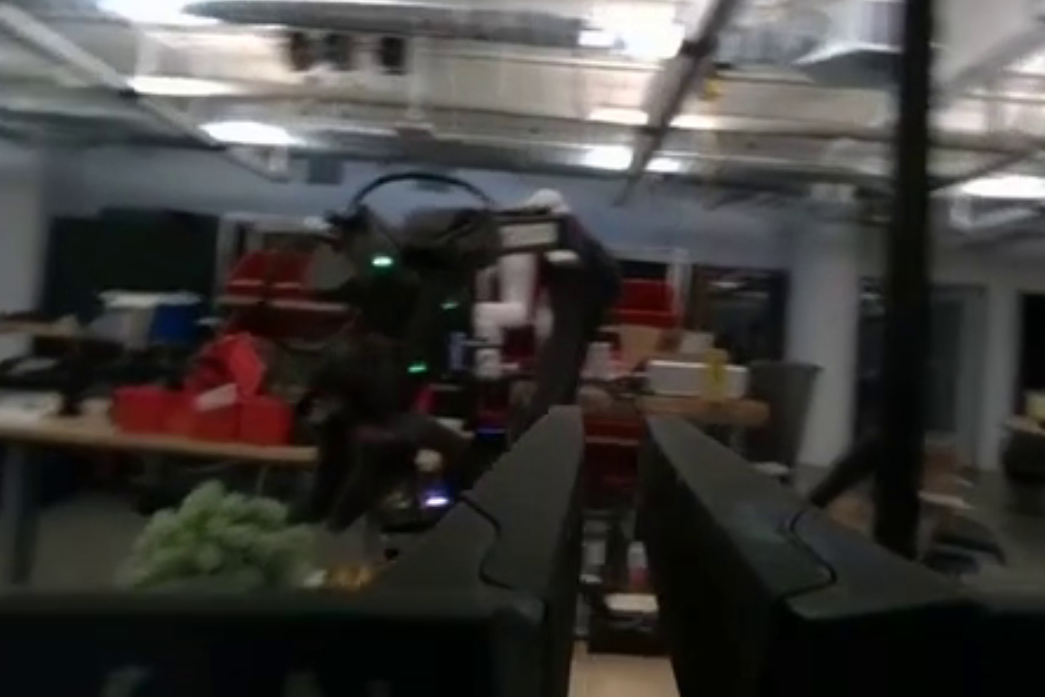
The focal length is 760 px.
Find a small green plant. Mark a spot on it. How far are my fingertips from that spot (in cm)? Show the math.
Where the fingertips would meet: at (624, 451), depth ~ 11.0 cm
Small green plant: at (222, 545), depth ~ 65.8 cm
Forward = object depth - fingertip depth = 65.8 - 11.0 = 54.8 cm
Right of the fingertips ~ -29.8 cm
Down from the fingertips ~ 17.8 cm
Total distance = sqrt(forward**2 + right**2 + down**2) = sqrt(54.8**2 + (-29.8)**2 + 17.8**2) = 64.9 cm
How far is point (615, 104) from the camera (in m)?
4.708
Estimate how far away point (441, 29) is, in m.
3.719
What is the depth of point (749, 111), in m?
4.539
